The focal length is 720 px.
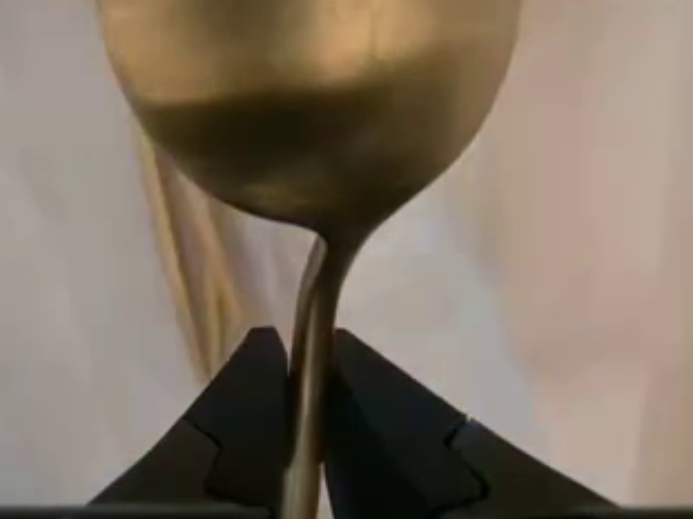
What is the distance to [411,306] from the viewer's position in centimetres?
22.8

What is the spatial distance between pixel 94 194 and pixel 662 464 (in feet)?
0.650

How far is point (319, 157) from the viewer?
0.077 metres

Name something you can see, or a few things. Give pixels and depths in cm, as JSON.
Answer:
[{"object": "gold spoon", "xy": [301, 27], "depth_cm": 7.2}]

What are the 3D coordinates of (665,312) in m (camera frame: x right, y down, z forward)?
(0.088, 0.015, 0.218)

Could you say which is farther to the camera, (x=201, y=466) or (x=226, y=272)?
(x=226, y=272)

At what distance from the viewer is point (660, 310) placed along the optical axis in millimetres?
218

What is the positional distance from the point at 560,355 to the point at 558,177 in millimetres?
58

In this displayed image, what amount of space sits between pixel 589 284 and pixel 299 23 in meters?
0.165

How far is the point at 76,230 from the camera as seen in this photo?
23.0 centimetres

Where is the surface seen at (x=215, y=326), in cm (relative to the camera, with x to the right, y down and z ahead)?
(-4.5, 2.2, 24.1)

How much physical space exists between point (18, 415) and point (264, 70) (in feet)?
0.819

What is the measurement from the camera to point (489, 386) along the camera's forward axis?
0.782 feet

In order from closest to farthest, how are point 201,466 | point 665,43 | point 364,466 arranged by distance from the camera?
1. point 201,466
2. point 364,466
3. point 665,43

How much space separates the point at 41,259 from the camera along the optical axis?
23.8cm

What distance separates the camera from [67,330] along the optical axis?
0.251m

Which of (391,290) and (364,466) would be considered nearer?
(364,466)

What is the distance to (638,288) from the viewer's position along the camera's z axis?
0.216 m
